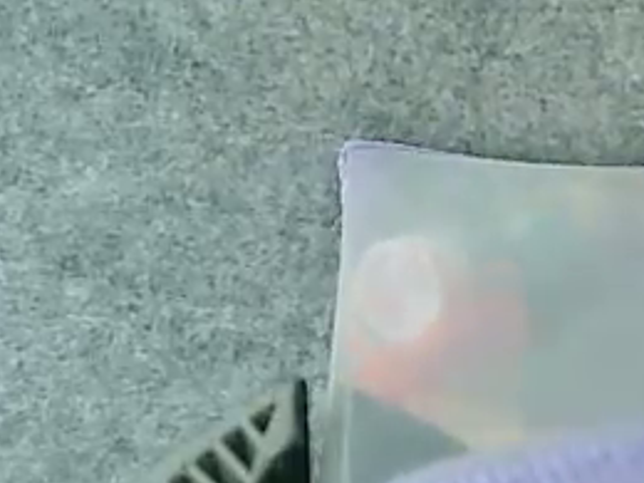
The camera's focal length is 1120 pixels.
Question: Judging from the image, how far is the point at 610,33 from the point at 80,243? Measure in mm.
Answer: Close to 150 mm.

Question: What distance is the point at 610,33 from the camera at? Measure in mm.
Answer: Approximately 293 mm.

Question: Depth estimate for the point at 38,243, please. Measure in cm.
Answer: Somewhere near 29.5 cm.

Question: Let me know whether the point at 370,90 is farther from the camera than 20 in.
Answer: nope

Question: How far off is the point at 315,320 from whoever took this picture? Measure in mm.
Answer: Estimated at 282 mm.

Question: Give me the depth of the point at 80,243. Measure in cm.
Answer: It's roughly 29.4 cm from the lens.

